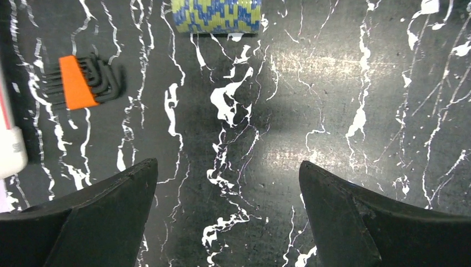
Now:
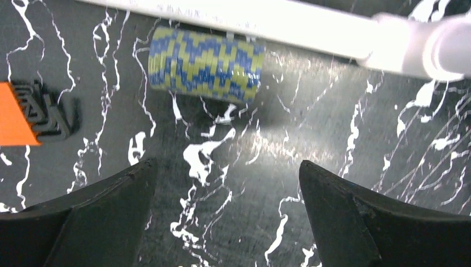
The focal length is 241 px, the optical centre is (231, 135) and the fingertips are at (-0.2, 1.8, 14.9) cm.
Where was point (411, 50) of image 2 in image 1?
out of view
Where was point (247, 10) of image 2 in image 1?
out of view
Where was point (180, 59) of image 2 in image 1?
out of view
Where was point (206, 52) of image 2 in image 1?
out of view
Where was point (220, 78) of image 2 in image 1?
[229, 3]
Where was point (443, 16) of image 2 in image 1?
out of view
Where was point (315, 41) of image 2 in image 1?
out of view
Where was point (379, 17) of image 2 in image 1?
out of view
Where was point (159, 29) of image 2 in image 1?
out of view
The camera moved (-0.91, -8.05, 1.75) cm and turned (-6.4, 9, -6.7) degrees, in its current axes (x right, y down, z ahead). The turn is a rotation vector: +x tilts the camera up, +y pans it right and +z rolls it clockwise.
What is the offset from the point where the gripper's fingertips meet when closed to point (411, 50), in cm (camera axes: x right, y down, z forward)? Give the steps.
Match in image 1: out of view, so can't triangulate
Estimated depth ≈ 13.8 cm
Right of the camera ≈ 10.5 cm
Down from the camera ≈ -5.0 cm
Offset = (right, down, depth) - fingertips = (10.5, -5.0, 13.8) - (-0.2, 1.8, 14.9) = (10.7, -6.8, -1.1) cm
Would the fingertips close on that exact spot? no
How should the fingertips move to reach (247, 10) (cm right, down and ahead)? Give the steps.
Match in image 1: out of view, so can't triangulate
Estimated depth ≈ 14.3 cm
Right of the camera = (x - centre x) · depth / focal length = (247 - 231) · 14.3 / 241 = 0.9 cm
Down from the camera = (y - centre y) · depth / focal length = (10 - 135) · 14.3 / 241 = -7.4 cm
Offset = (right, down, depth) - fingertips = (0.9, -7.4, 14.3) - (-0.2, 1.8, 14.9) = (1.1, -9.2, -0.6) cm
Would the fingertips close on that exact spot? no
